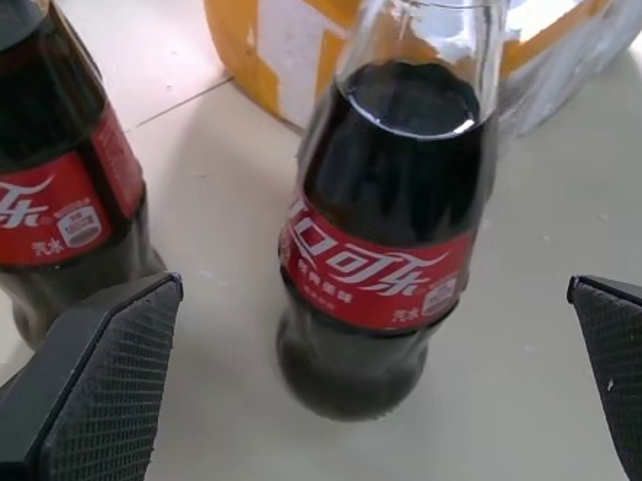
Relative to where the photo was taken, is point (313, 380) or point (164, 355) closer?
point (164, 355)

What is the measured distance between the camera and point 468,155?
12.9cm

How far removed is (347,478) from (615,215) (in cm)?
18.5

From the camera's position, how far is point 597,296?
0.094m

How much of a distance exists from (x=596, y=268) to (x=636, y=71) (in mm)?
161

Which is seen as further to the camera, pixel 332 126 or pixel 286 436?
pixel 286 436

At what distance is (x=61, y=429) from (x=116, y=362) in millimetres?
15

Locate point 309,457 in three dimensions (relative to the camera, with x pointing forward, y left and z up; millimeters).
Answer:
(202, 4, -77)

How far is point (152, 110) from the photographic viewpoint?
0.981ft

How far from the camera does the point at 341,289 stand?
0.491 ft

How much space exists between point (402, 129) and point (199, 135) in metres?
0.189

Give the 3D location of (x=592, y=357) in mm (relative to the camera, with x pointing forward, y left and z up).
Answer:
(96, -46, -20)

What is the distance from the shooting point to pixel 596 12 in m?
0.236

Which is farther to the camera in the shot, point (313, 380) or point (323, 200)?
point (313, 380)

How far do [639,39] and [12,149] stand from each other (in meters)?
0.378

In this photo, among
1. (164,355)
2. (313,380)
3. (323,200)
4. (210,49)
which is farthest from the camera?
(210,49)

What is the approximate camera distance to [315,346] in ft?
0.593

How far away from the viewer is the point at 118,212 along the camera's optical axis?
17.2 centimetres

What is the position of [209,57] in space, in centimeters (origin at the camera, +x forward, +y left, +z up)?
(32.9, 6.4, 10.5)

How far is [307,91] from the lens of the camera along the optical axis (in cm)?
26.6

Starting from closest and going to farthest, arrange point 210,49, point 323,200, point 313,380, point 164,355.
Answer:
point 164,355
point 323,200
point 313,380
point 210,49

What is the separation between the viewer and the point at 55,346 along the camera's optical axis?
71mm

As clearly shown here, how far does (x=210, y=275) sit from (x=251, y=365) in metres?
0.045
